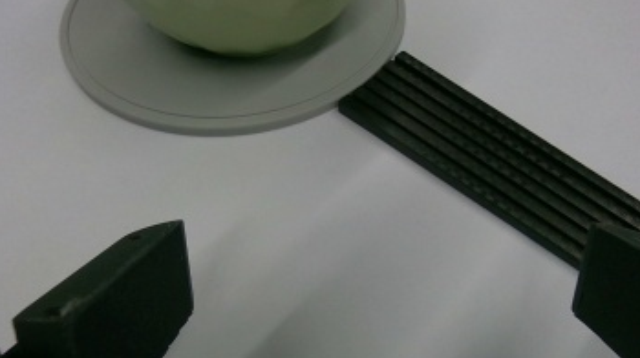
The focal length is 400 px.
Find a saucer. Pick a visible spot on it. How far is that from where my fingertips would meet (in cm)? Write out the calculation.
Where the fingertips would meet: pixel (381, 234), depth: about 11.4 cm
Saucer: pixel (234, 99), depth: about 15.6 cm
Forward = object depth - fingertip depth = 15.6 - 11.4 = 4.2 cm
Right of the fingertips: about -5.4 cm
Down from the fingertips: about -5.0 cm
Distance = sqrt(forward^2 + right^2 + down^2) = sqrt(4.2^2 + (-5.4)^2 + (-5.0)^2) = 8.5 cm
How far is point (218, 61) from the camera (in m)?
0.166
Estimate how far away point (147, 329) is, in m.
0.069
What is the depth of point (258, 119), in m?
0.152
